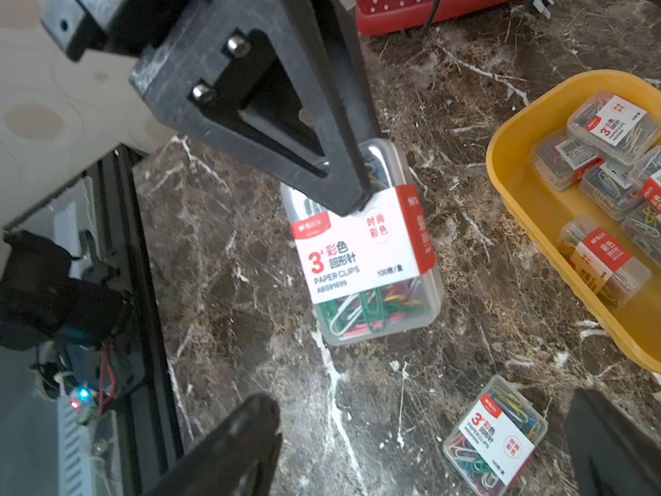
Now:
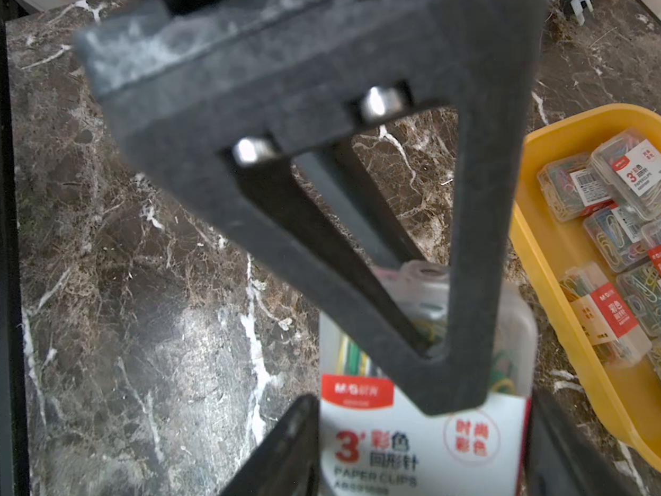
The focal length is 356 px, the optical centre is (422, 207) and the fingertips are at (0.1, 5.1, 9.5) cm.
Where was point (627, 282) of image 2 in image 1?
[630, 225]
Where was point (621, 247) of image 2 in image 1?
[618, 196]
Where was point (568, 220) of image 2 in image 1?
[565, 187]
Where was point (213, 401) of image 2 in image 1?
[301, 401]
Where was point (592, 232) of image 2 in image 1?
[589, 192]
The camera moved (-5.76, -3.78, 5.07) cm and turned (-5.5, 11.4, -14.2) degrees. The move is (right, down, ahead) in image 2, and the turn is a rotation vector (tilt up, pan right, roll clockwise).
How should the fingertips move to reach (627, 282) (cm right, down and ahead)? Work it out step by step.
In image 1: (630, 225)
Lens distortion: small
With the camera's turn undone = (630, 225) rotated by (5.5, -11.4, 14.2) degrees = (538, 229)
Disparity in x = 538 − 627 = -89 px
Pixels from centre = 538 − 422 = 116 px
Depth = (focal length × move right − pixels from centre × move ahead) / disparity = (356 × (-5.76) − 116 × 5.07) / (-89) = (-2050.56 − 588.12) / (-89) = -2638.68 / (-89) = 29.6 cm
Right of the camera ≈ 17.0 cm
Down from the camera ≈ 5.8 cm
Offset = (right, down, depth) − fingertips = (17.0, 5.8, 29.6) − (0.1, 5.1, 9.5) = (16.9, 0.7, 20.1) cm
Is that point where the fingertips would close? no
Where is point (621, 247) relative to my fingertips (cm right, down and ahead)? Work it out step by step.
In image 1: (618, 196)
Lens distortion: small
With the camera's turn undone = (618, 196) rotated by (5.5, -11.4, 14.2) degrees = (536, 201)
Disparity in x = 536 − 621 = -85 px
Pixels from centre = 536 − 422 = 114 px
Depth = (focal length × move right − pixels from centre × move ahead) / disparity = (356 × (-5.76) − 114 × 5.07) / (-85) = (-2050.56 − 577.98) / (-85) = -2628.54 / (-85) = 30.9 cm
Right of the camera ≈ 17.2 cm
Down from the camera ≈ 3.2 cm
Offset = (right, down, depth) − fingertips = (17.2, 3.2, 30.9) − (0.1, 5.1, 9.5) = (17.1, -1.9, 21.4) cm
Is that point where the fingertips would close? no
